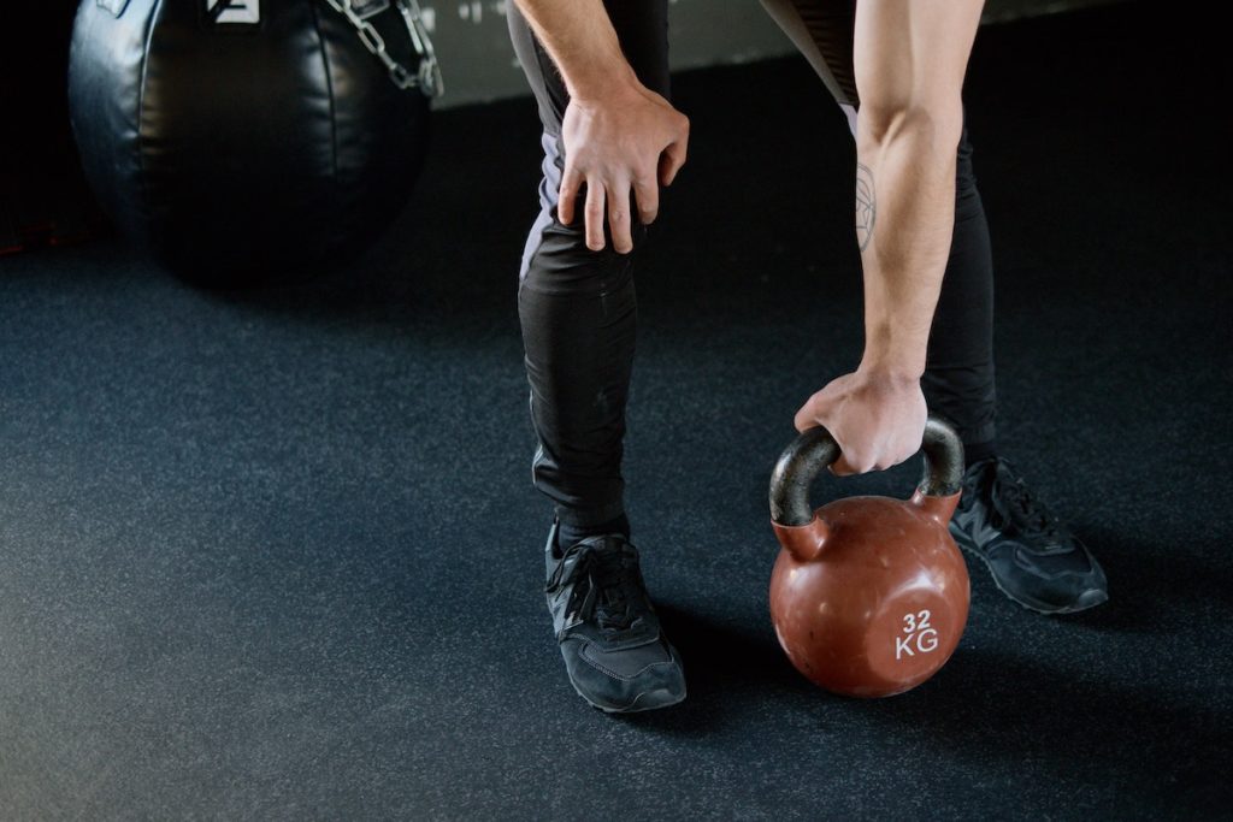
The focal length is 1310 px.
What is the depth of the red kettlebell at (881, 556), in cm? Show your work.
Edges: (826, 429), (827, 690)
Actual size ≈ 25.8 cm
Apparent size = √((827 - 826)² + (690 - 429)²) = 261 px
Distance = focal length · actual size / apparent size = 1310 · 25.8 / 261 = 129.5 cm
